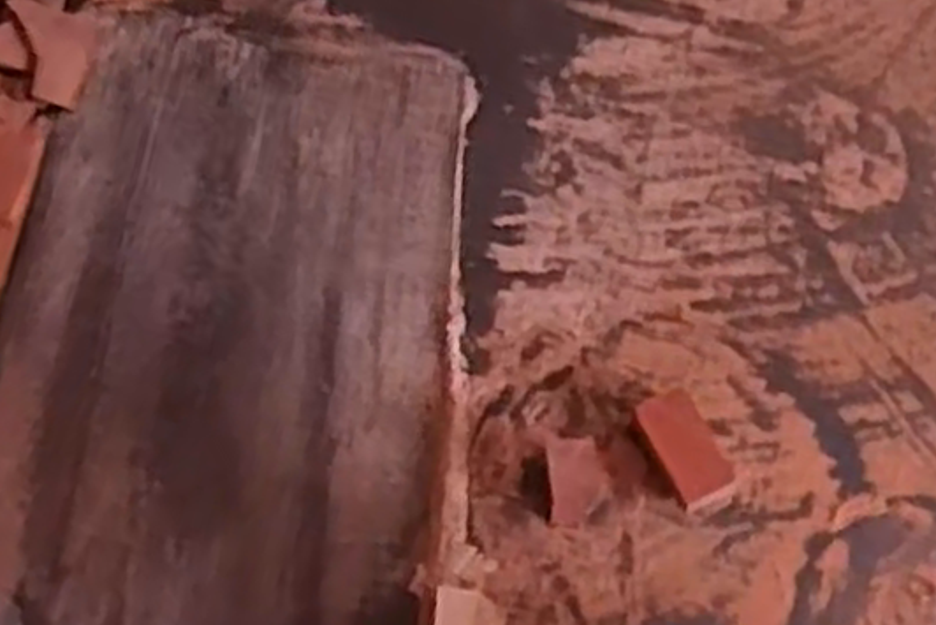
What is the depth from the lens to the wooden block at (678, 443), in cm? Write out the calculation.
Edges: (654, 394), (717, 503)
Actual size across the line of sight ≈ 5.7 cm
Size in pixels = √((717 − 654)² + (503 − 394)²) = 126 px
Focal length ≈ 1310 px
Depth = focal length × actual size ÷ size in pixels = 1310 × 5.7 ÷ 126 = 59.3 cm
